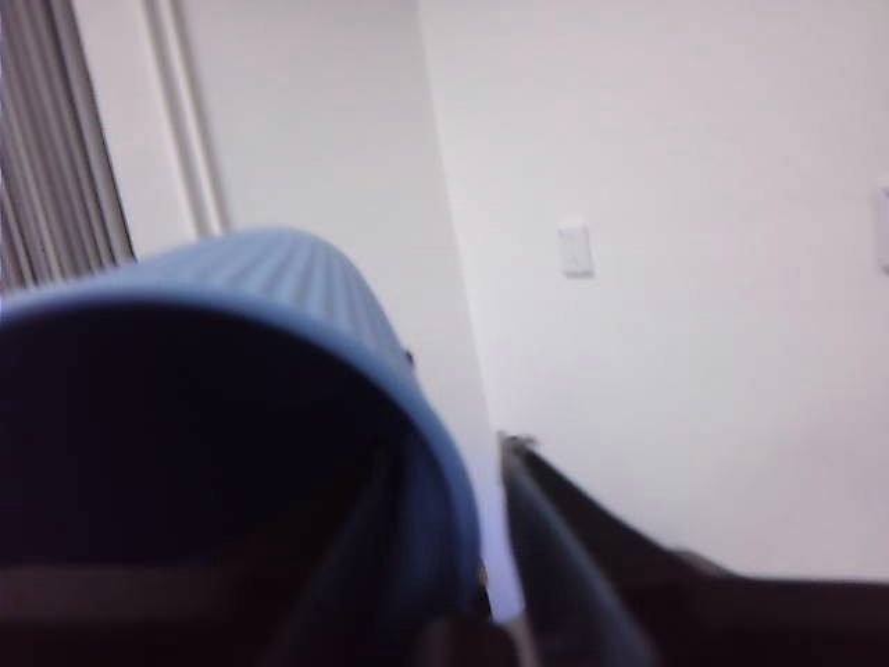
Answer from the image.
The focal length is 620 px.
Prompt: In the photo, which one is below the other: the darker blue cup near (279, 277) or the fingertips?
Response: The fingertips

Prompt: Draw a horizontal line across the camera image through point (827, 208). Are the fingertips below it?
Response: Yes

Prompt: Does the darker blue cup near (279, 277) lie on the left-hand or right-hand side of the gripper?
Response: Left

